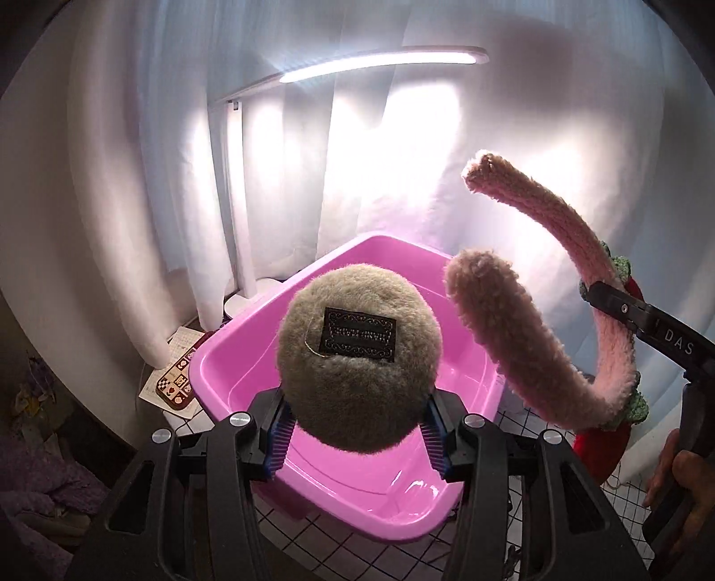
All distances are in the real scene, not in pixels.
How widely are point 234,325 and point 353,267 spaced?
0.19m

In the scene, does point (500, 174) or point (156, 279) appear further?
point (156, 279)

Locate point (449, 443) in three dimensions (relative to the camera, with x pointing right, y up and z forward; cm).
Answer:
(2.8, -4.4, 7.2)

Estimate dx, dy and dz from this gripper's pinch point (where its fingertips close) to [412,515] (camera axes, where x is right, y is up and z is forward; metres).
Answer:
(0.038, -0.114, 0.012)

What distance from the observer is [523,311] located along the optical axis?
9.9 centimetres

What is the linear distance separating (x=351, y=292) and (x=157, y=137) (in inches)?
15.74

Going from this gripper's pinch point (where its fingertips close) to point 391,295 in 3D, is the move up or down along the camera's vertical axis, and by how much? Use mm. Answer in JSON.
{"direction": "up", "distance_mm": 36}

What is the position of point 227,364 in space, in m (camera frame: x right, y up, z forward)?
(-0.133, -0.067, 0.252)

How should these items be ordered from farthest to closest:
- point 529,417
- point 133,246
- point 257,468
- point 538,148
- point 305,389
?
1. point 529,417
2. point 133,246
3. point 538,148
4. point 305,389
5. point 257,468

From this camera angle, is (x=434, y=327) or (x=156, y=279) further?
(x=156, y=279)

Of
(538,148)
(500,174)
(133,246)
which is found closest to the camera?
(500,174)

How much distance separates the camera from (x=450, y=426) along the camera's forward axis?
3.01 inches

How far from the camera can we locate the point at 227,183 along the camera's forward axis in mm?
380

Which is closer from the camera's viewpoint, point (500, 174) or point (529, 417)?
point (500, 174)

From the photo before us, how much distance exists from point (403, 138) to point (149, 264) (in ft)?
1.47

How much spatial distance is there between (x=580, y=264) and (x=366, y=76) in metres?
0.36

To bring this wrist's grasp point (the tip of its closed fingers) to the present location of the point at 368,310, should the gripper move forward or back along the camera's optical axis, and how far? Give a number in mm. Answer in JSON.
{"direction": "back", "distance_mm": 37}

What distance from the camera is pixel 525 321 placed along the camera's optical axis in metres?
0.10

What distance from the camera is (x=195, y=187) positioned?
31.4cm

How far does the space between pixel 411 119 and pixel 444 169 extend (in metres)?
0.08

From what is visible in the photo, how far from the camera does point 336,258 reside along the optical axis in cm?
36.2

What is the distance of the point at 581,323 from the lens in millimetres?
270

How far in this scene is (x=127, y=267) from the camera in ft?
0.95

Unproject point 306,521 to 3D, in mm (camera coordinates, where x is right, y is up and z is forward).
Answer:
(-65, -280, 256)

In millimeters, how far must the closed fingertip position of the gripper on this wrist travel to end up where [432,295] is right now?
321

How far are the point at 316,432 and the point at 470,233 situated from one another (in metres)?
0.40

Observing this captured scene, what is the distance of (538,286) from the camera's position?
0.971 ft
